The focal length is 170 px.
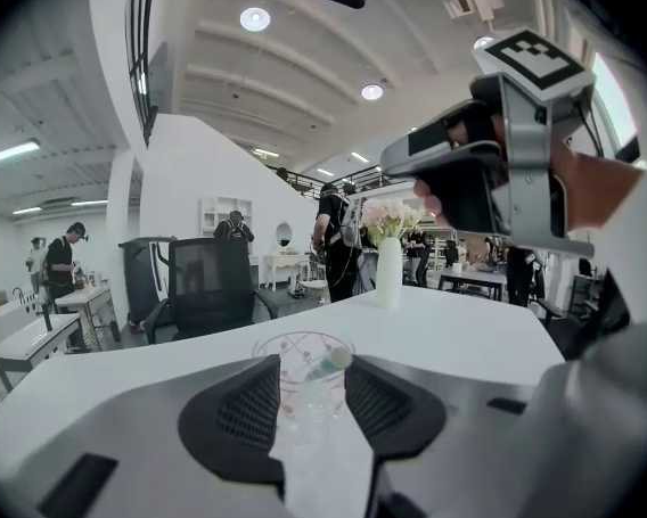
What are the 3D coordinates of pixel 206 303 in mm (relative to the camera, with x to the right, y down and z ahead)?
(-677, 252, 856)

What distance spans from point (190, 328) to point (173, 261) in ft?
1.332

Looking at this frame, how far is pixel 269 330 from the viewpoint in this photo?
35.6 cm

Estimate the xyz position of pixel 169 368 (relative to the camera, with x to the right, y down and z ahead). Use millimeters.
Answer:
(-247, 173, 184)

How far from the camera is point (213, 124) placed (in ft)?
17.813

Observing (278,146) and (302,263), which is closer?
(302,263)

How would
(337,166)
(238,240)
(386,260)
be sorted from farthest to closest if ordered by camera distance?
(337,166), (238,240), (386,260)

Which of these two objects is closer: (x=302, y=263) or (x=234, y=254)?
(x=234, y=254)

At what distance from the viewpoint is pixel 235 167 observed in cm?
328.0

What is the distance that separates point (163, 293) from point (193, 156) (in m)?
2.811

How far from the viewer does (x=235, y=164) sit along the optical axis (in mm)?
3272

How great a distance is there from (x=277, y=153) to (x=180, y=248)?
9335 millimetres

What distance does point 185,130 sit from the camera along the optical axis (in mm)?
2496

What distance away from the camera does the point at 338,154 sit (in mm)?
7248

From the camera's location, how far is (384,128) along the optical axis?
5.419 m

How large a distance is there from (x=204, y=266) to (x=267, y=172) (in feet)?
12.148

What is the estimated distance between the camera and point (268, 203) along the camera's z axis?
3.927 meters

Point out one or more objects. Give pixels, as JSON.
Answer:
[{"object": "clear cup", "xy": [304, 388]}]
